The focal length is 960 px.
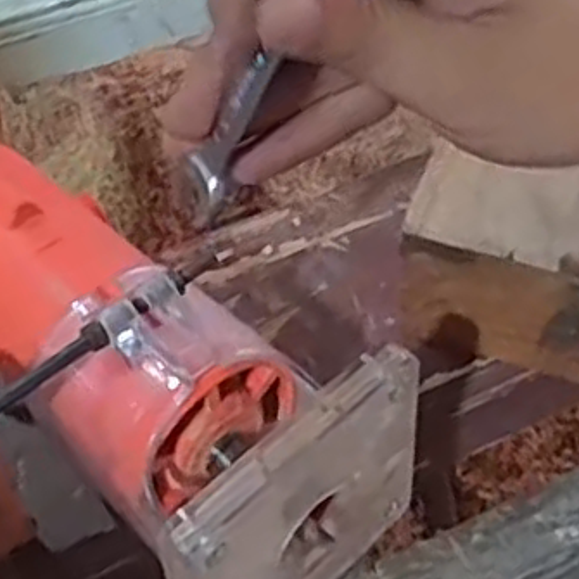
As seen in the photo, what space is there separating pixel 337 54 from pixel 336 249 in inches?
6.98

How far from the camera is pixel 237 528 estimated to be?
0.26 metres

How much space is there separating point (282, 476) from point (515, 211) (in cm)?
13.1

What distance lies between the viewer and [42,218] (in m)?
0.35

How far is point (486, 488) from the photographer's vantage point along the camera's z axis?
86.9 cm

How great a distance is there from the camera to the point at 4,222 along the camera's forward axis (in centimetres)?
35.0

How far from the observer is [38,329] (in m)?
0.33

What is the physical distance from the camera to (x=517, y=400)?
398 mm

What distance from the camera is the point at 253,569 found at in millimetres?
278

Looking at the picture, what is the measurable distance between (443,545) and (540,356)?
0.08m

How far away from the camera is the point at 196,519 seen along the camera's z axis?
25.6 cm

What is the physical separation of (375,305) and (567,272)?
91 mm

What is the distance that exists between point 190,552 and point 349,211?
0.21 m

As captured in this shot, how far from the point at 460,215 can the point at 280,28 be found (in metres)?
0.13

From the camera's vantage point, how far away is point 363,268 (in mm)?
399

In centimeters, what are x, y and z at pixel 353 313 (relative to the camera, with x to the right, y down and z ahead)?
(2.6, 0.9, 39.1)

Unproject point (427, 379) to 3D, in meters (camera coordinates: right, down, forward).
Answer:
(0.053, 0.033, 0.376)

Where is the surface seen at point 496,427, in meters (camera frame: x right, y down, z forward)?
(0.085, 0.055, 0.403)
